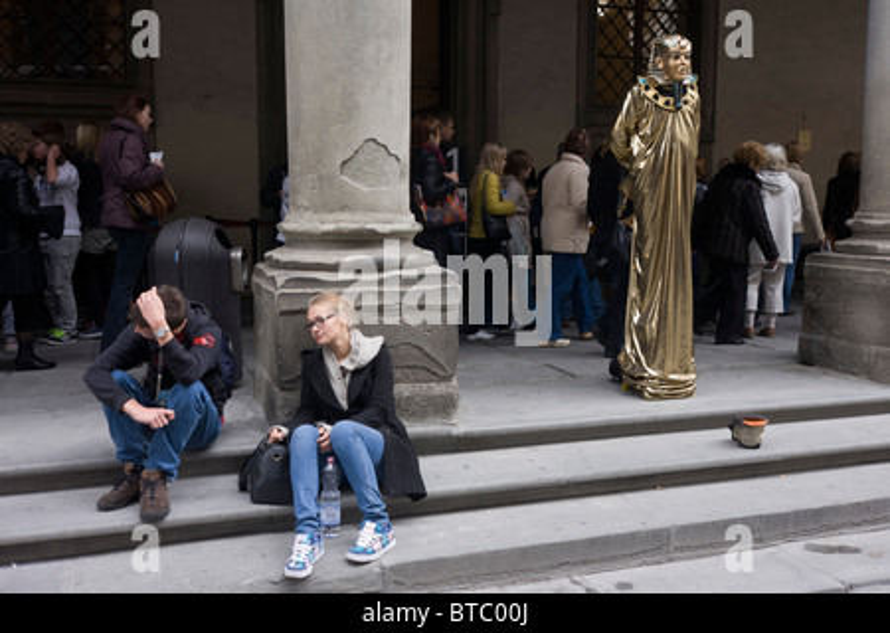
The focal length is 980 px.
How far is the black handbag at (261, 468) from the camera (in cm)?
444.1
